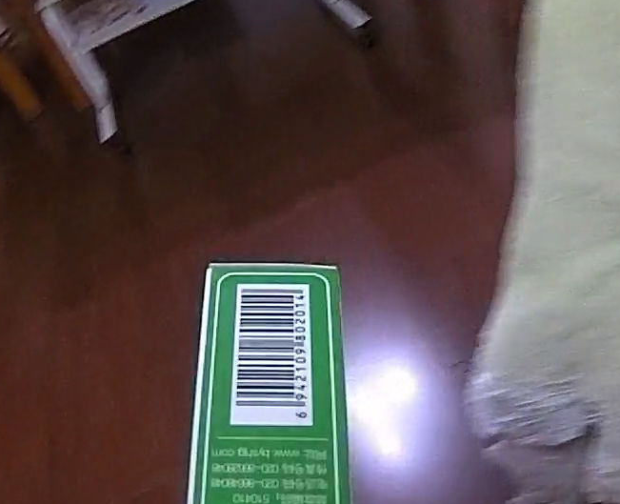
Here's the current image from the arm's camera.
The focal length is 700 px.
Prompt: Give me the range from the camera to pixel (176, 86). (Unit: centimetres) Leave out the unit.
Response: 159.7

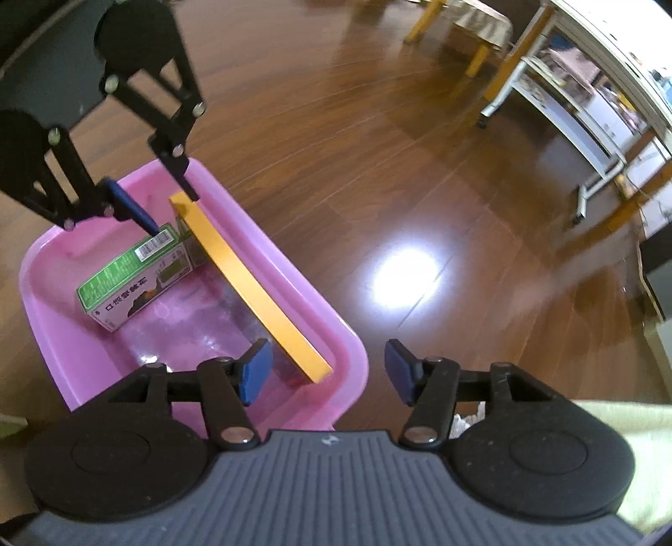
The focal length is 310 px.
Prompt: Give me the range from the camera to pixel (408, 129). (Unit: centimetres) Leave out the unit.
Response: 88.3

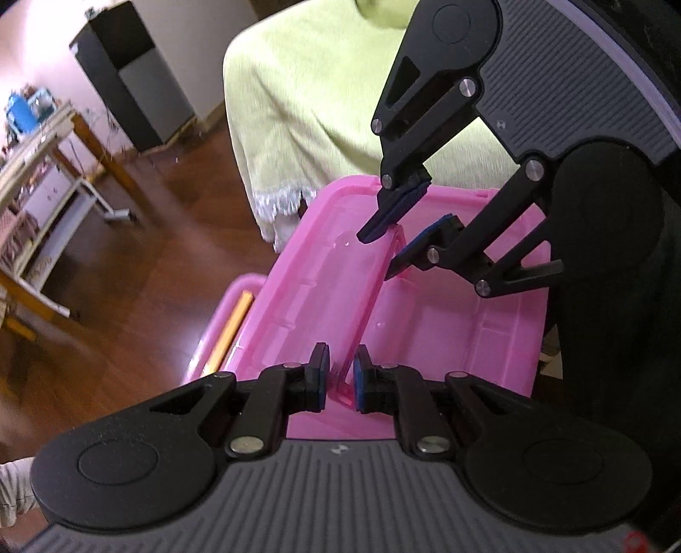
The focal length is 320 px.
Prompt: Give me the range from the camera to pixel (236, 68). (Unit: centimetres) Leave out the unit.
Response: 36.6

